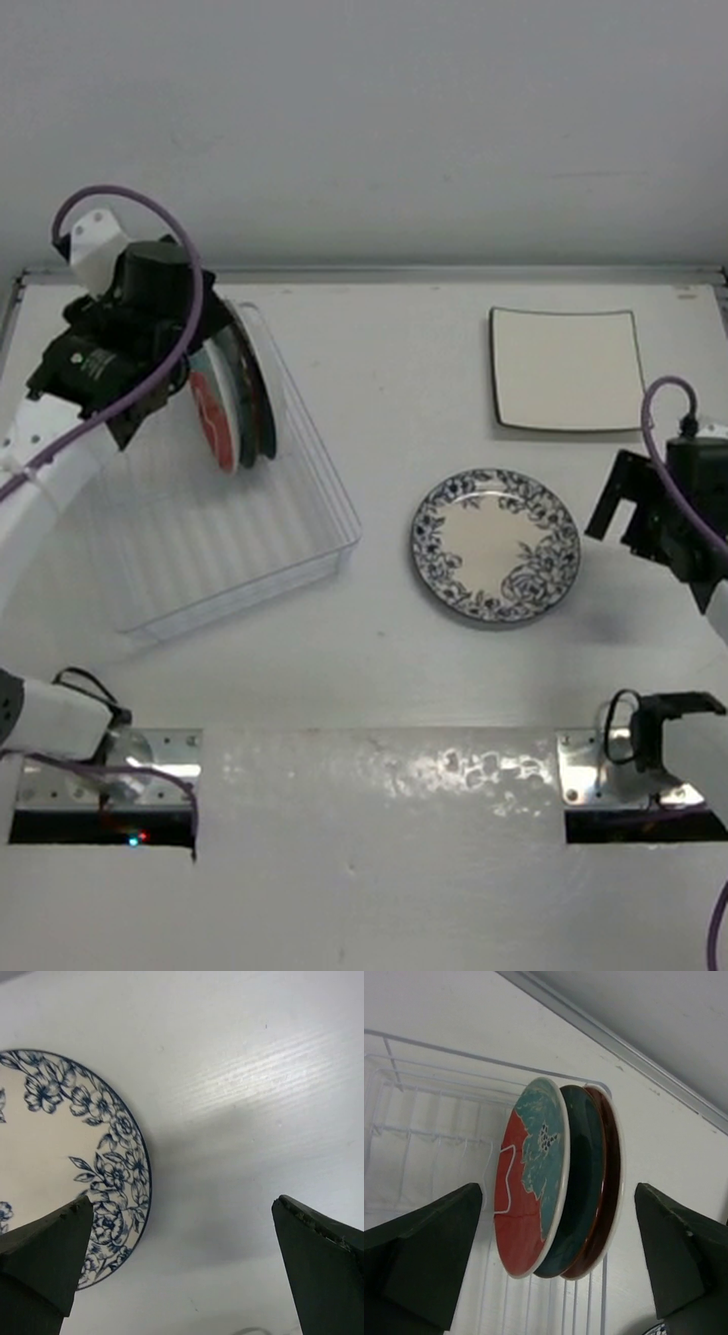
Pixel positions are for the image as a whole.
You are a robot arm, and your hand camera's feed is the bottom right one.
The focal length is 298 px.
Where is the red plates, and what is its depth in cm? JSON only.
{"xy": [522, 1214], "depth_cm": 29.5}
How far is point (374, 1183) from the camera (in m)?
0.37
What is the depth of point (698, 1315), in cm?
8.0
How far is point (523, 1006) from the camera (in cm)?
49.4
